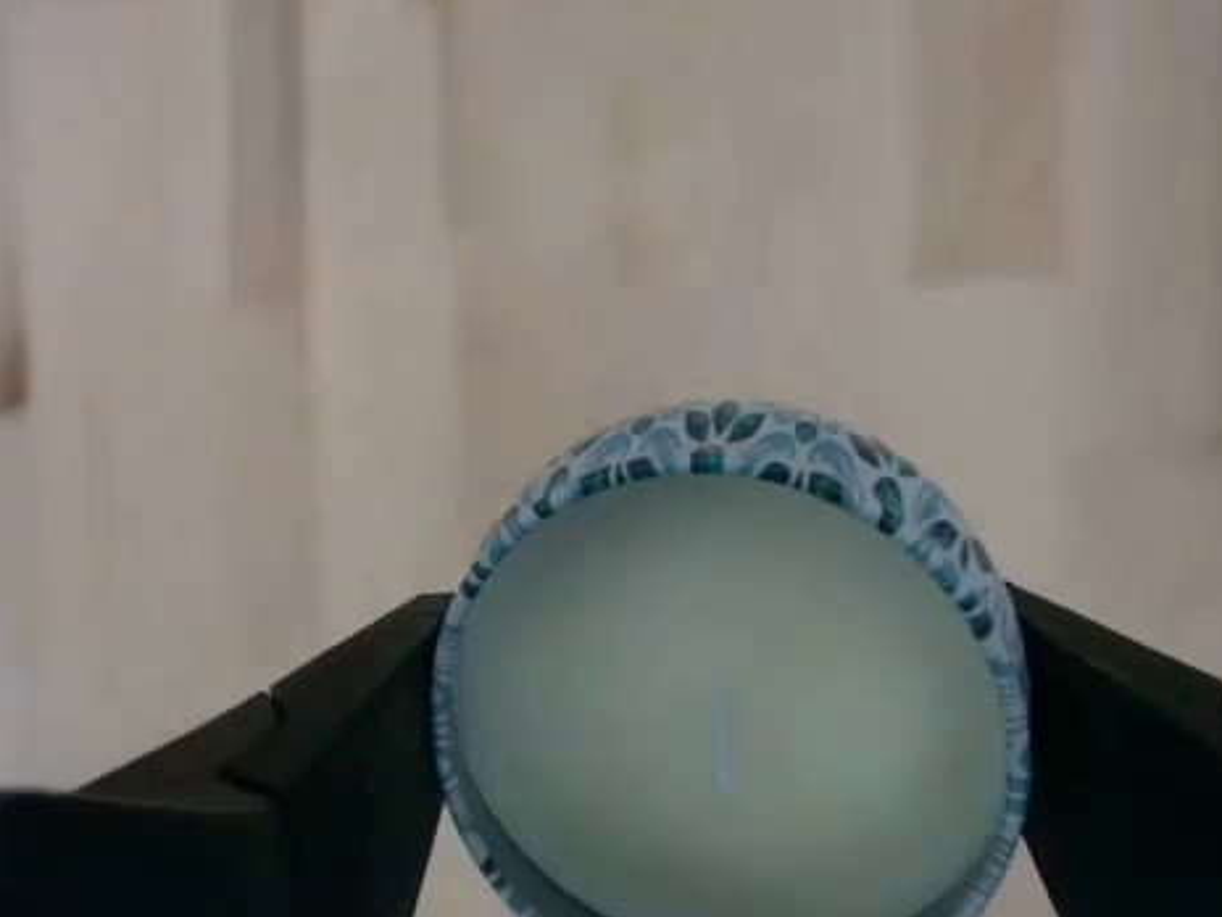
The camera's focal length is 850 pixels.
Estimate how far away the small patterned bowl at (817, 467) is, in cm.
9.0
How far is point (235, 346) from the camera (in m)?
0.274
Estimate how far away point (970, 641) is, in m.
0.094
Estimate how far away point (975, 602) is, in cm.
9.1
